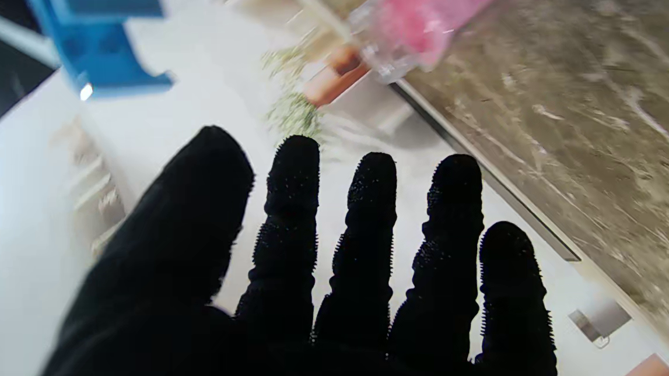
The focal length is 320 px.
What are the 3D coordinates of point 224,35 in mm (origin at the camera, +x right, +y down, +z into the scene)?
(-285, -396, 827)

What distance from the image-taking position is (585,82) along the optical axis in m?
0.247

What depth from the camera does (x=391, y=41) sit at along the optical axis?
0.600 feet

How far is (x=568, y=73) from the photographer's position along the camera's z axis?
10.06 inches

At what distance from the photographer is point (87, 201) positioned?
29.75 inches

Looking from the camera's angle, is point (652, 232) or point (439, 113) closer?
point (652, 232)

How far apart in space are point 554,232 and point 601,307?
16.6cm

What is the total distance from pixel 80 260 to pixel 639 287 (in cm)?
100.1

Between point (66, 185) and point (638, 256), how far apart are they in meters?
1.100

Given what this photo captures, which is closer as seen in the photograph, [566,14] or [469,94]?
[566,14]

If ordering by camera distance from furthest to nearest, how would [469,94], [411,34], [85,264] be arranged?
[85,264] → [469,94] → [411,34]

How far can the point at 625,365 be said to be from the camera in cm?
47.4

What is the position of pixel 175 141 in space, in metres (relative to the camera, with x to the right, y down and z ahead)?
(-0.387, -0.113, 0.765)

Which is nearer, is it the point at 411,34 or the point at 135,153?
the point at 411,34

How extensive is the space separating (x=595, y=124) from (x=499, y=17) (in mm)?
119

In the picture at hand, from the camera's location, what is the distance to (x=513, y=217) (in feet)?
1.808

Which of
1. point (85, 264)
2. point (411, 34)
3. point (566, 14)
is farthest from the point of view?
point (85, 264)

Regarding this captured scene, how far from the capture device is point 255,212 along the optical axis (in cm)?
66.8

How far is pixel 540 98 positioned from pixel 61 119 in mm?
1109

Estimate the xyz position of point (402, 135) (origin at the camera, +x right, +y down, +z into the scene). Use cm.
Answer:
(13.7, -10.5, 64.6)

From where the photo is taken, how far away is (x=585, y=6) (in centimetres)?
20.7

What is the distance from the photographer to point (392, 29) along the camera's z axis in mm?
179

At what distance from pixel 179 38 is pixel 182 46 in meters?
0.030
